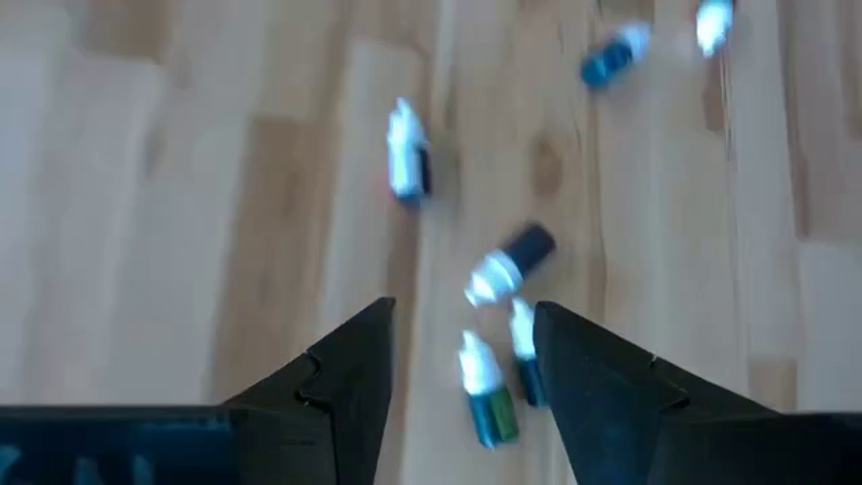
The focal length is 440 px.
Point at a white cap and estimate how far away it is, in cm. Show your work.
Position in the image: (521, 318)
Edges: (521, 298), (523, 358)
Span in pixels = sqrt((523 - 521)^2 + (358 - 298)^2) = 60 px
True span: about 2.9 cm
Depth = focal length * true span / span in pixels = 440 * 2.9 / 60 = 21.3 cm
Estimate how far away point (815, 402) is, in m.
0.24
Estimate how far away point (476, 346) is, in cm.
20.4
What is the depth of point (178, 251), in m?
0.19
